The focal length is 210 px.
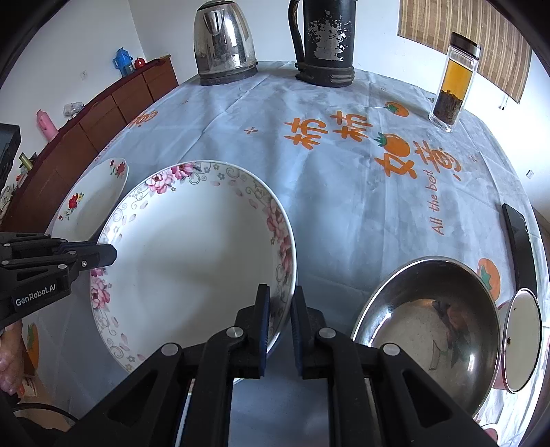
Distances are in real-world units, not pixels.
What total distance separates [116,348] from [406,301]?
0.21 metres

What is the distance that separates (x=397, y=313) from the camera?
0.383ft

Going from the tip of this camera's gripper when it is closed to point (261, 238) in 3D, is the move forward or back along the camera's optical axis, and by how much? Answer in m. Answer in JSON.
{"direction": "forward", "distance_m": 0.020}

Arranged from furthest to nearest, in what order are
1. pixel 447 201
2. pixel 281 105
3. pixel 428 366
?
pixel 281 105
pixel 447 201
pixel 428 366

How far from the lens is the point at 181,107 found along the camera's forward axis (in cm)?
36.1

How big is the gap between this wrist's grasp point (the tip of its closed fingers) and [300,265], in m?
0.05

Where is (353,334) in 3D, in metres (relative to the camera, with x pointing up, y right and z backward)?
(-0.048, 0.037, -0.091)

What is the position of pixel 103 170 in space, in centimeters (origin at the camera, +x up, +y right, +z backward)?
(10.8, -28.4, -24.5)

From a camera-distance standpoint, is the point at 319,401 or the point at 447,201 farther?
the point at 447,201

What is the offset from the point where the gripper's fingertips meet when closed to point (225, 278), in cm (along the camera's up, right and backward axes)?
(0.6, -3.9, -2.1)

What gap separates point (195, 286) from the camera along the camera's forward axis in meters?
0.15

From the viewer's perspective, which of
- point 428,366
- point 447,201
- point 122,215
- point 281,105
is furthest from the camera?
point 281,105

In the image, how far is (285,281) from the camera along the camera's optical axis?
0.12 m

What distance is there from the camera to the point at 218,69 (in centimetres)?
38.5

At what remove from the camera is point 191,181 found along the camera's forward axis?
0.17 m

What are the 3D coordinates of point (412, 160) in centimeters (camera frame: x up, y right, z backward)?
(10.5, 18.7, -23.3)

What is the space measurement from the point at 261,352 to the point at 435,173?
0.30 m

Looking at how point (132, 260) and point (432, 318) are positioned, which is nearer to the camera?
point (432, 318)

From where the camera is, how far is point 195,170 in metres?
0.16

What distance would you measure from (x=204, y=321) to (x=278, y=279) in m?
0.07

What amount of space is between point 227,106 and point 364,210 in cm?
31.1

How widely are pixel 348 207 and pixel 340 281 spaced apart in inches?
3.04

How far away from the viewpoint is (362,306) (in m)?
0.15

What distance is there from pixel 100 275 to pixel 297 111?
0.34 m

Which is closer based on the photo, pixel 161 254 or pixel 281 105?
pixel 161 254

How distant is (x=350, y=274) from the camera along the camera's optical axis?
166 mm

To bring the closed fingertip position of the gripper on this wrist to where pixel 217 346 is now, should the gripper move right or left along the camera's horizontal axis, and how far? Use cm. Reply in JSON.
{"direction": "left", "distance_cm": 2.2}
